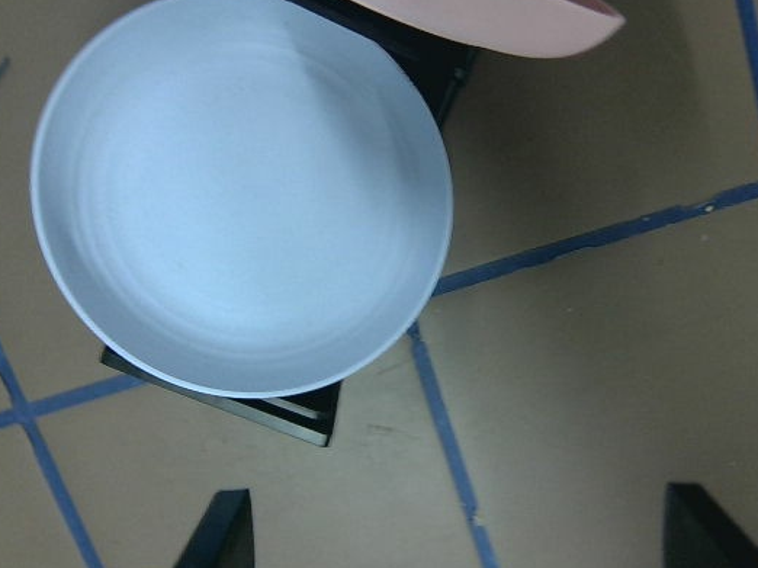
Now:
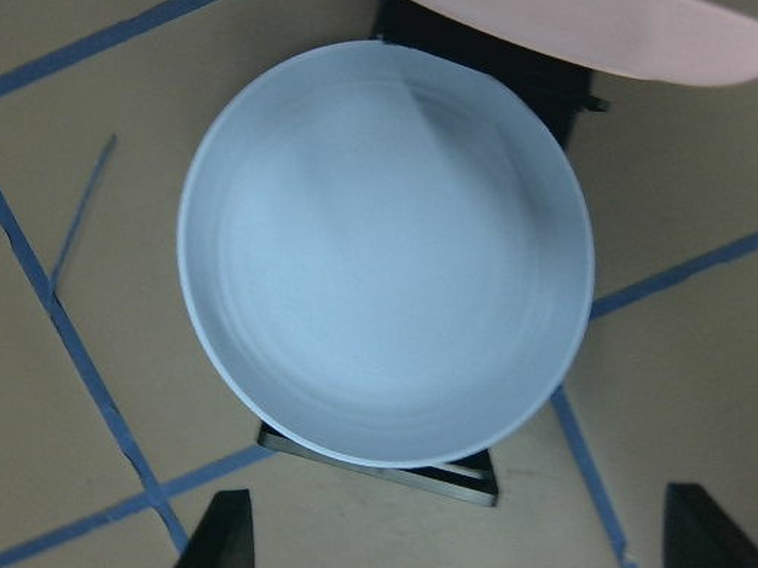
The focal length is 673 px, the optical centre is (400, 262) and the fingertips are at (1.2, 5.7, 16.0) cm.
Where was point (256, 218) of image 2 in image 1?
[124, 148]
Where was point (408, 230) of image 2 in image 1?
[279, 178]
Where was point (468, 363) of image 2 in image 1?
[326, 311]
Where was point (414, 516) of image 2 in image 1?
[274, 458]
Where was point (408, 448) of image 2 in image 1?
[249, 381]
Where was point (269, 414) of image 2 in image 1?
[112, 338]
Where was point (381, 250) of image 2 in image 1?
[249, 194]
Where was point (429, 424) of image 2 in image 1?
[276, 363]
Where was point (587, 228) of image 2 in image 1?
[449, 192]
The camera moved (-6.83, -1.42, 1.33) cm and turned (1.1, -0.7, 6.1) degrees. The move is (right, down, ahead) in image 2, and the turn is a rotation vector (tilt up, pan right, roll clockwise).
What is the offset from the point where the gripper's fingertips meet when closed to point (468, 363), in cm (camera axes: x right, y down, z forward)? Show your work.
Match in image 1: (326, 311)
Lens distortion: small
With the camera's turn undone = (326, 311) rotated by (-1.1, 0.7, -6.1) degrees = (340, 331)
Parallax in x = 340 - 468 = -128 px
Pixels from centre = 340 - 400 = -60 px
Depth = (focal length * move right - pixels from centre * move ahead) / parallax = (673 * (-6.83) - (-60) * 1.33) / (-128) = (-4596.59 - (-79.8)) / (-128) = -4516.79 / (-128) = 35.3 cm
Right of the camera = (x - centre x) * depth / focal length = (468 - 400) * 35.3 / 673 = 3.6 cm
Down from the camera = (y - centre y) * depth / focal length = (363 - 262) * 35.3 / 673 = 5.3 cm
Offset = (right, down, depth) - fingertips = (3.6, 5.3, 35.3) - (1.2, 5.7, 16.0) = (2.4, -0.4, 19.3) cm
Between the fingers? no
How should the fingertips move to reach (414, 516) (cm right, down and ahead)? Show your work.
Match in image 1: (274, 458)
Lens distortion: small
With the camera's turn undone = (274, 458) rotated by (-1.1, 0.7, -6.1) degrees = (304, 484)
Parallax in x = 304 - 414 = -110 px
Pixels from centre = 304 - 400 = -96 px
Depth = (focal length * move right - pixels from centre * move ahead) / parallax = (673 * (-6.83) - (-96) * 1.33) / (-110) = (-4596.59 - (-127.68)) / (-110) = -4468.91 / (-110) = 40.6 cm
Right of the camera = (x - centre x) * depth / focal length = (414 - 400) * 40.6 / 673 = 0.8 cm
Down from the camera = (y - centre y) * depth / focal length = (516 - 262) * 40.6 / 673 = 15.3 cm
Offset = (right, down, depth) - fingertips = (0.8, 15.3, 40.6) - (1.2, 5.7, 16.0) = (-0.4, 9.6, 24.6) cm
Between the fingers? no
